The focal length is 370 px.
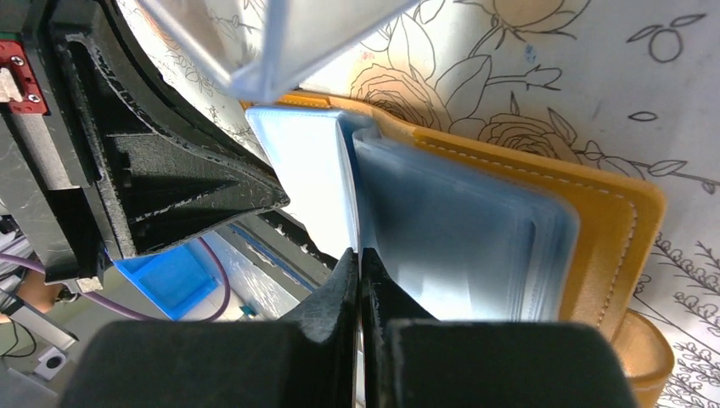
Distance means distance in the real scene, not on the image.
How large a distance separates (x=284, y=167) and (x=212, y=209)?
4.2 cm

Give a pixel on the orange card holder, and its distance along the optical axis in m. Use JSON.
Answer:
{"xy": [611, 229], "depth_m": 0.084}

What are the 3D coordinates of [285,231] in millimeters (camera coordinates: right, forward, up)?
(-58, 273, -17)

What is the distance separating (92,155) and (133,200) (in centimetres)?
3.3

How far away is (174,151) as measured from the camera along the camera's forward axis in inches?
5.82

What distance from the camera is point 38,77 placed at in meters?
0.09

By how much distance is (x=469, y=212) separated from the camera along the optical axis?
10.8cm

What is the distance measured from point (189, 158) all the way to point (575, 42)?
14.1cm

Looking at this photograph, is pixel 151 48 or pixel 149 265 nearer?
pixel 151 48

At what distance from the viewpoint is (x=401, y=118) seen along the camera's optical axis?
0.12 meters

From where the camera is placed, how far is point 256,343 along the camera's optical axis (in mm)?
32

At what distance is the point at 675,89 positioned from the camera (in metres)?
0.07

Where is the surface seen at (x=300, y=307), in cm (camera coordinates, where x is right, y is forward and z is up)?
(-1.5, 8.6, -2.3)

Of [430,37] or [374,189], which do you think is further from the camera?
[374,189]

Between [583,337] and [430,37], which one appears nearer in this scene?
[583,337]

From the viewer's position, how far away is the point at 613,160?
8.0 cm

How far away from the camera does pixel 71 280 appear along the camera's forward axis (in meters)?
0.14

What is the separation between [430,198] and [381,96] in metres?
0.04
